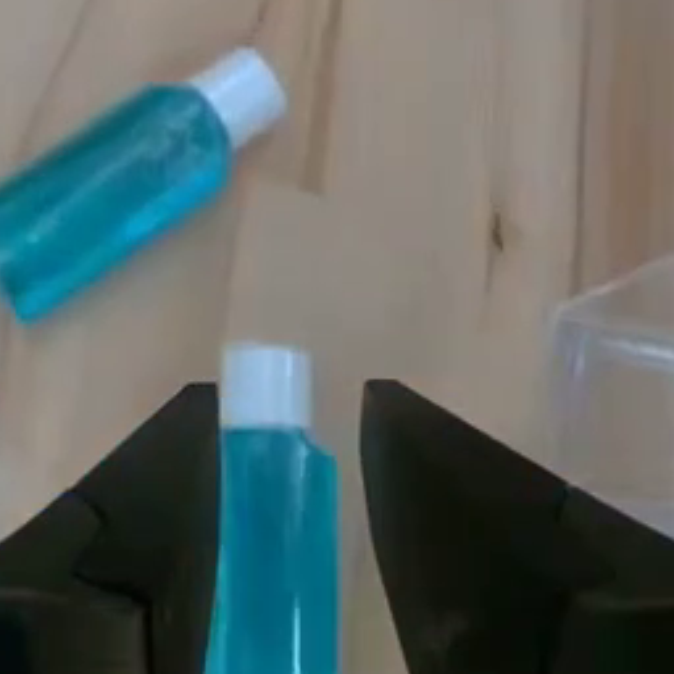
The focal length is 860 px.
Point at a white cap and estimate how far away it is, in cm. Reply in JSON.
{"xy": [243, 88], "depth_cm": 22.3}
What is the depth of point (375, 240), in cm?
23.8
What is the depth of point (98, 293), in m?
0.22
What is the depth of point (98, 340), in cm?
22.1
